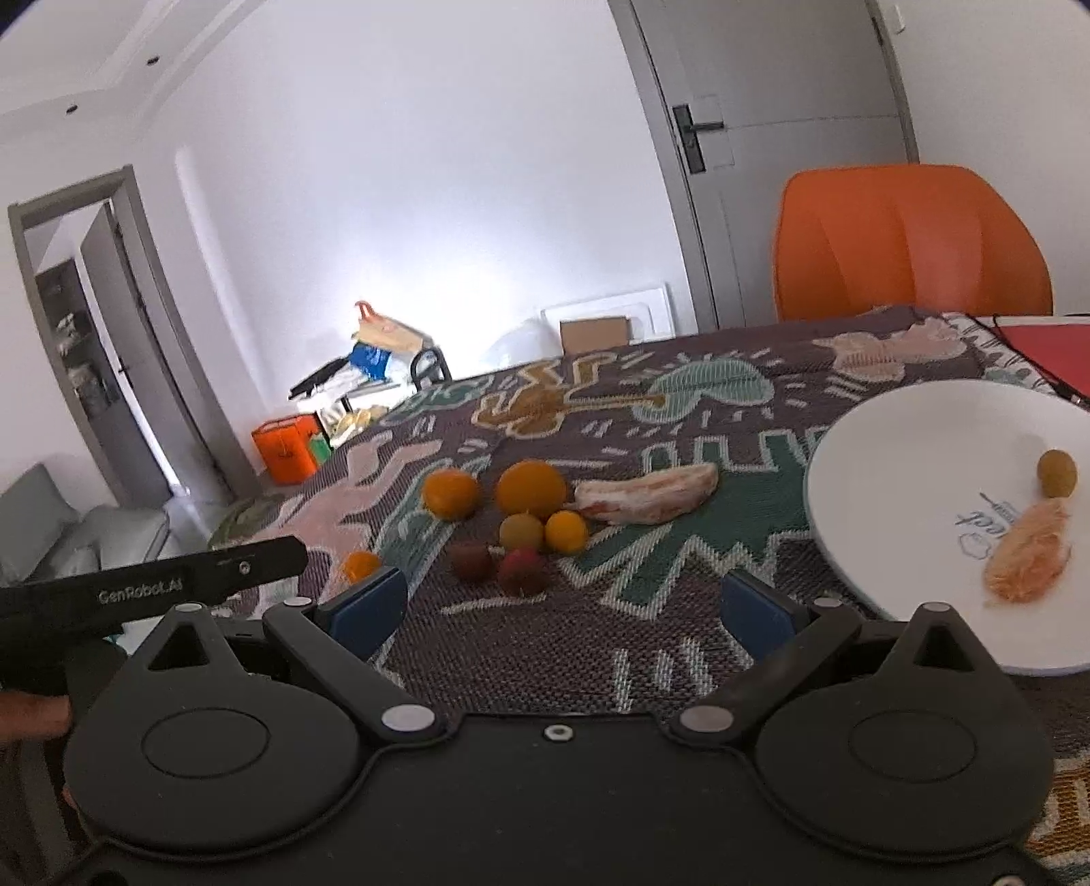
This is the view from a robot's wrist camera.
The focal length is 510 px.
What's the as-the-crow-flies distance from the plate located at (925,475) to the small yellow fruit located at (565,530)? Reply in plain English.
Straight-line distance, the plate located at (925,475) to the small yellow fruit located at (565,530): 20.2 cm.
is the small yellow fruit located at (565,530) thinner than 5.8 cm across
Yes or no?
yes
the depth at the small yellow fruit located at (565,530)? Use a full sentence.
The depth of the small yellow fruit located at (565,530) is 27.3 cm.
